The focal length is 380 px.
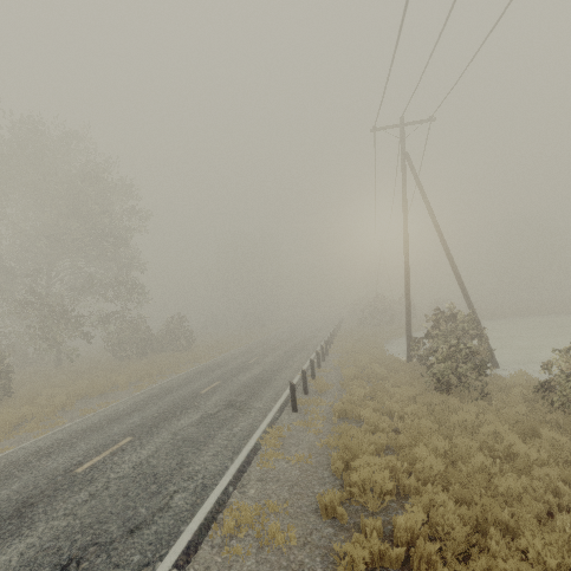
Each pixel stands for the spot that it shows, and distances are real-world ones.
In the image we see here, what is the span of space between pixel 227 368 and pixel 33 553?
16.2 metres

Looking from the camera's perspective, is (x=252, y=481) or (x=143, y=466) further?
(x=143, y=466)

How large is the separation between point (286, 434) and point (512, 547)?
6.11 meters

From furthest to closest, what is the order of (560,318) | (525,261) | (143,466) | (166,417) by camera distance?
(525,261) → (560,318) → (166,417) → (143,466)

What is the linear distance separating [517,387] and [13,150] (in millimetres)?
29325

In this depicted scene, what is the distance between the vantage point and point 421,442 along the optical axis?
8.80 metres

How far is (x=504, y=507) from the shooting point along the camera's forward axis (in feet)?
21.3

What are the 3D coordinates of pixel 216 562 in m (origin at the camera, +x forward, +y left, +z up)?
(5.38, 1.04, -4.16)

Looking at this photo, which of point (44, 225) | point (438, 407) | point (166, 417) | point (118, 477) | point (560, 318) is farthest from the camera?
point (560, 318)

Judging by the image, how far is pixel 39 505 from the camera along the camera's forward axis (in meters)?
6.79

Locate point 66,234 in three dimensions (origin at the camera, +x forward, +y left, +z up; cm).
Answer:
(2512, 1509, 339)

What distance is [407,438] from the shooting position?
8.87m

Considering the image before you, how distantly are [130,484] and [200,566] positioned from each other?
305cm

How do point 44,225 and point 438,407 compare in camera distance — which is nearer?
point 438,407

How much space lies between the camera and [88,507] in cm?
663

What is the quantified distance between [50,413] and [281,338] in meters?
23.8

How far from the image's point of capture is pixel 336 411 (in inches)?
465

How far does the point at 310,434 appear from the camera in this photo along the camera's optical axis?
10548mm

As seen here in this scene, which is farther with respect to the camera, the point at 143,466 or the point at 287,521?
the point at 143,466

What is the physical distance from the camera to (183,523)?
6155 millimetres

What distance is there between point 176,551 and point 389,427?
6.88 m

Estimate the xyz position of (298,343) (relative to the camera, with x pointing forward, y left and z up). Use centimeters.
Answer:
(3141, -96, -496)
